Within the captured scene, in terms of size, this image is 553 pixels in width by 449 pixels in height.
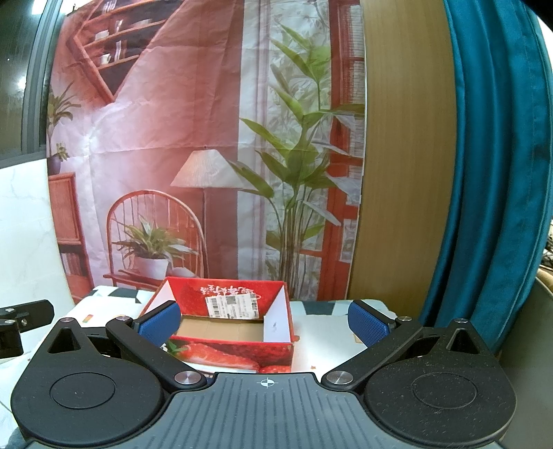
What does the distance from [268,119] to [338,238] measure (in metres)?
0.454

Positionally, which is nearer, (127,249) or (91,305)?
(91,305)

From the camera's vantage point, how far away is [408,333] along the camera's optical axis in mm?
76

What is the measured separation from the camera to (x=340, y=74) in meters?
0.672

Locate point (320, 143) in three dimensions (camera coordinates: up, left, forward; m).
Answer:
(0.308, -0.176, 0.757)

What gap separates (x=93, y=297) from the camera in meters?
0.743

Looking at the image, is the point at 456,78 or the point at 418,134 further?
the point at 418,134

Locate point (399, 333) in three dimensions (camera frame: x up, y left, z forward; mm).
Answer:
(-32, -47, 77)

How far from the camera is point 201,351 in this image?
1.442ft

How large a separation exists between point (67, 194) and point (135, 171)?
14.98 inches

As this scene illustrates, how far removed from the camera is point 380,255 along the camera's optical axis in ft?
2.750

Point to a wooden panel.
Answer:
(404, 172)

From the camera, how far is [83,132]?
762 millimetres

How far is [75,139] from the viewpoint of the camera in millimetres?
771

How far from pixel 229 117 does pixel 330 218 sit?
464 mm

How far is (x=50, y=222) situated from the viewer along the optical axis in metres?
0.930

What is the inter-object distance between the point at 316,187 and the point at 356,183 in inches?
5.26

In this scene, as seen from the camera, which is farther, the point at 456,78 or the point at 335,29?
the point at 335,29

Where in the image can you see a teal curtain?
(490,172)
